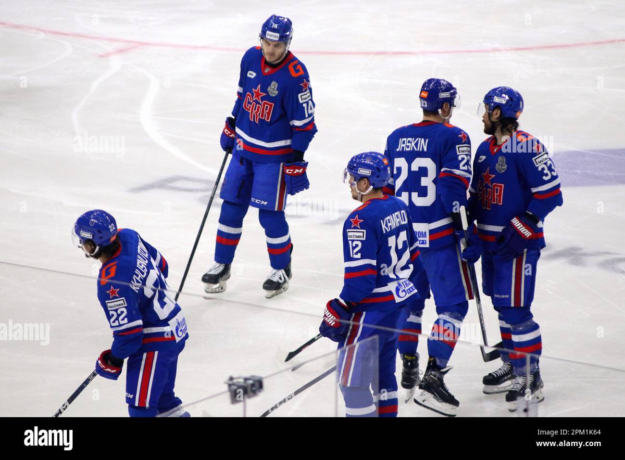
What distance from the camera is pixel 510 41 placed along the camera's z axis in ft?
73.4

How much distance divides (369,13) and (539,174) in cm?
1705

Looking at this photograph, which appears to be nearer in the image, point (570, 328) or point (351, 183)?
point (351, 183)

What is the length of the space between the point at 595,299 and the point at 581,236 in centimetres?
183

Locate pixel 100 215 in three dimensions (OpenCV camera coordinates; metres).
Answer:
(-0.83, -0.06, 7.05)

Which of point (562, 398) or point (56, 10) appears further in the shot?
point (56, 10)

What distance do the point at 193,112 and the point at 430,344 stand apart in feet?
37.0

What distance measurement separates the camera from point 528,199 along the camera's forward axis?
8461 mm

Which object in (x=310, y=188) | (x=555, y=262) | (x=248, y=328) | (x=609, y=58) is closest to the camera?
(x=248, y=328)

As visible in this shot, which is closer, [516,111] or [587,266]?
[516,111]

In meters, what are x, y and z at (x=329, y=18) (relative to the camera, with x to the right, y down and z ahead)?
(0.23, -2.88, 24.50)

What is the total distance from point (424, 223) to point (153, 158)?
262 inches

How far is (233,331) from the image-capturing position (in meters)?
7.61

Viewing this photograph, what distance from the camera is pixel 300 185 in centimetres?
1057

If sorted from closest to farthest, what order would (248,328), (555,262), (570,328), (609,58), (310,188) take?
1. (248,328)
2. (570,328)
3. (555,262)
4. (310,188)
5. (609,58)

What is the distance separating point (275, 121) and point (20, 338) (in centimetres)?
287

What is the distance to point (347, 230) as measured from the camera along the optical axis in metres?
7.19

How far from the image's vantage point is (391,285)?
7.35 m

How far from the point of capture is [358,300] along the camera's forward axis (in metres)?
7.19

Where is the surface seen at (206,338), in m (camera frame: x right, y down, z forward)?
(-0.45, 0.46, 7.62)

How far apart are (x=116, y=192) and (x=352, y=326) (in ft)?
24.1

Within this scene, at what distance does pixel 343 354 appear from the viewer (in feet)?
17.3

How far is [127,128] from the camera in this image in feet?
53.7
